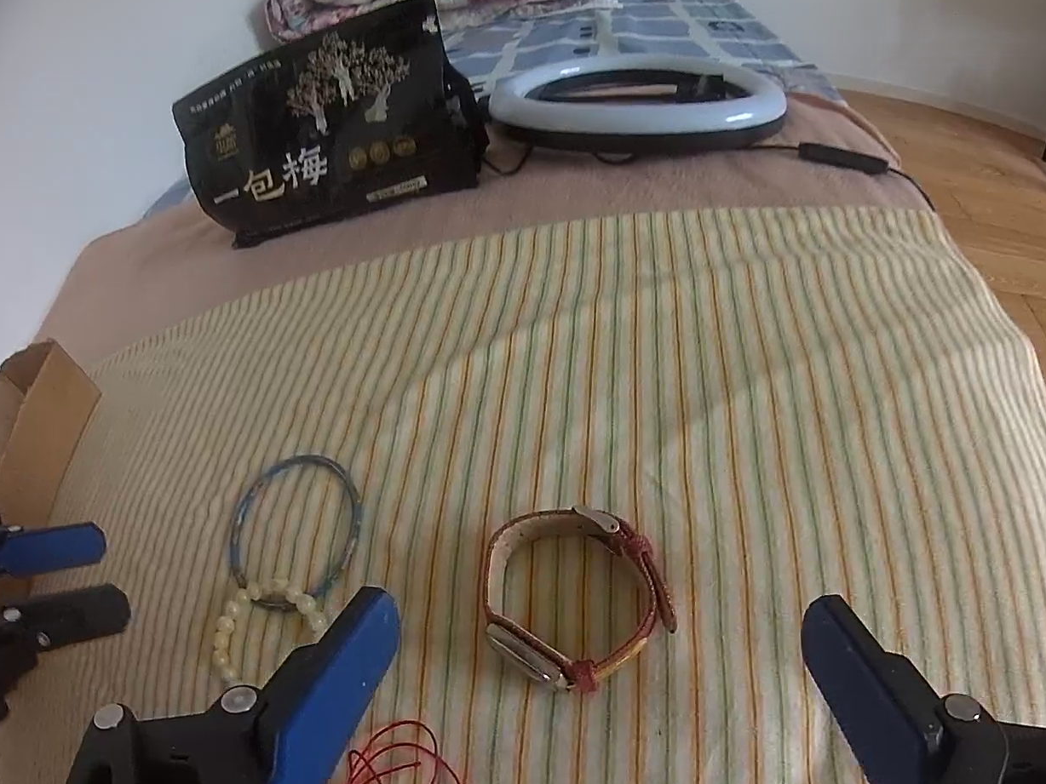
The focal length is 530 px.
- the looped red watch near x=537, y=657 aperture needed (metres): 0.06
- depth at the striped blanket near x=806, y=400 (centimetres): 20
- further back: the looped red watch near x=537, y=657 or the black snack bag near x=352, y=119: black snack bag
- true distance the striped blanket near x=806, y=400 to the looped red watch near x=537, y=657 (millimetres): 143
